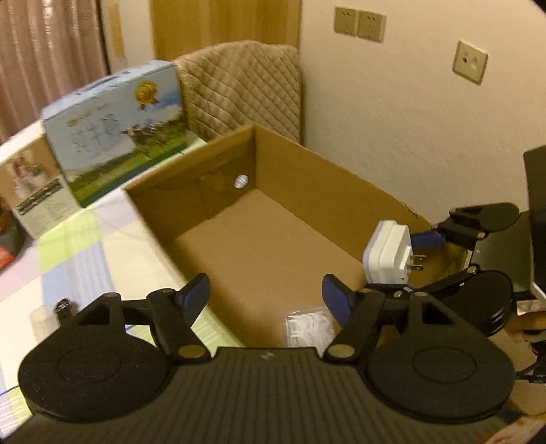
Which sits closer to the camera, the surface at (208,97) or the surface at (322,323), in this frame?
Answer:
surface at (322,323)
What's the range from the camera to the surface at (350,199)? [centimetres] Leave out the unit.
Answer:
31
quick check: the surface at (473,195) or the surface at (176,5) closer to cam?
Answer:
surface at (176,5)
